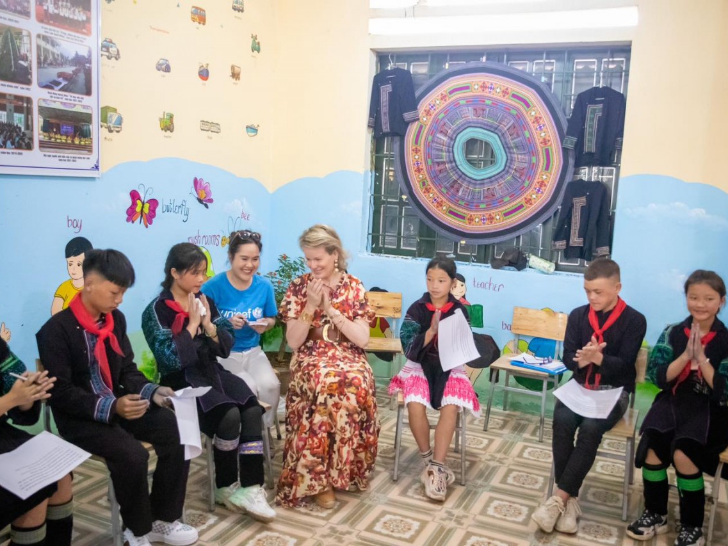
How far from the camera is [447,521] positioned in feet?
9.87

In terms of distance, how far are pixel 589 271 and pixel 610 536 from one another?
1173 millimetres

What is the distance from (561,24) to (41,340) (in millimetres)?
3708

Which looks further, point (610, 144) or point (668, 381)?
point (610, 144)

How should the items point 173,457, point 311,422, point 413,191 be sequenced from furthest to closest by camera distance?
point 413,191
point 311,422
point 173,457

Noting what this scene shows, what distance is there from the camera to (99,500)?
3.03m

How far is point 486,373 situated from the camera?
481 cm

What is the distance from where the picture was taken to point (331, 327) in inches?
131

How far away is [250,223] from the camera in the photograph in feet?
16.6

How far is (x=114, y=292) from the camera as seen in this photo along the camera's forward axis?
97.1 inches

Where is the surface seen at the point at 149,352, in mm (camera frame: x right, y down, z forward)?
(-1312, 485, 4062)

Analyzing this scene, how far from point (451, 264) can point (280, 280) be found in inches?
67.7

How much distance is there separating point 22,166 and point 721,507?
3.77 m

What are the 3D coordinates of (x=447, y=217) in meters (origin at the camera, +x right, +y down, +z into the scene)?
(0.62, -0.41, 4.93)

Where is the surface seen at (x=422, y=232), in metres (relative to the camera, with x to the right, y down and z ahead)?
(0.45, -0.31, 5.11)

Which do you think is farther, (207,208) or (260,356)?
(207,208)

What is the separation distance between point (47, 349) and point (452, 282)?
195 centimetres

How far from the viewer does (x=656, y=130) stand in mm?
4183

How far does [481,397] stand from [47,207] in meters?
3.14

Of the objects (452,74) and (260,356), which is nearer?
(260,356)

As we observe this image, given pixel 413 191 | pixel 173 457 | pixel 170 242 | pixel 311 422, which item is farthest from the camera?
pixel 413 191

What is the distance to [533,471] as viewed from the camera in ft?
11.9

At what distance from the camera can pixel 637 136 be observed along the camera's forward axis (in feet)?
13.9
